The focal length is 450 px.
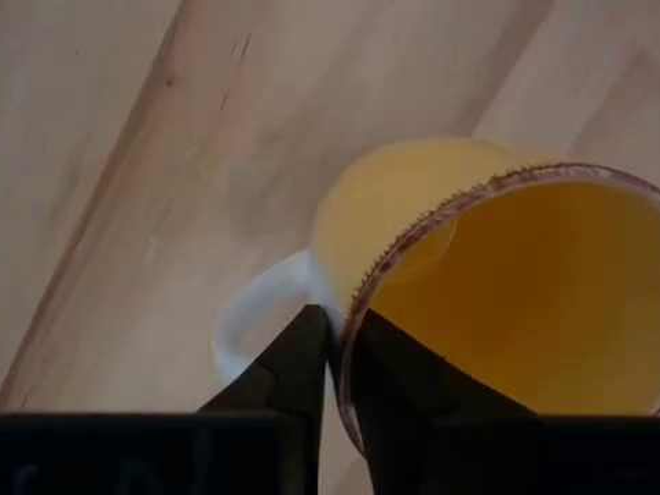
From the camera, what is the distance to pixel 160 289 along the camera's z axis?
208 mm

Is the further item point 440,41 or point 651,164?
point 651,164

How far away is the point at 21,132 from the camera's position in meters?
0.18

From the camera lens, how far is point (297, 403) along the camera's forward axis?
61mm

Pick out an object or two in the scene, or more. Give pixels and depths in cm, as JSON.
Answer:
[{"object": "white handle", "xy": [248, 305], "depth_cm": 20.5}]

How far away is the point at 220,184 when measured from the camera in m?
0.20

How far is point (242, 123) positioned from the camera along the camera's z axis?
0.637ft

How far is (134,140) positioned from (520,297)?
0.17m

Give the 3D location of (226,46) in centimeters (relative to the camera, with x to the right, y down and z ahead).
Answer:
(-4.4, -8.5, 18.5)

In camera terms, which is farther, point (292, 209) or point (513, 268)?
point (292, 209)

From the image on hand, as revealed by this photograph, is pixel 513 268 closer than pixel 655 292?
No

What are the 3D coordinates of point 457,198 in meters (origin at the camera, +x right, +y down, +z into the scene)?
(0.024, -0.009, 0.088)

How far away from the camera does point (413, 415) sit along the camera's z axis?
0.06m

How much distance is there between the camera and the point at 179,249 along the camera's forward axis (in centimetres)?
20.4

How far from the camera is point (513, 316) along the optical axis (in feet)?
0.50

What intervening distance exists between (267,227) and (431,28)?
113 millimetres

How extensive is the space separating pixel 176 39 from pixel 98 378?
0.541 ft

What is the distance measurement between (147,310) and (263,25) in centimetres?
13.9
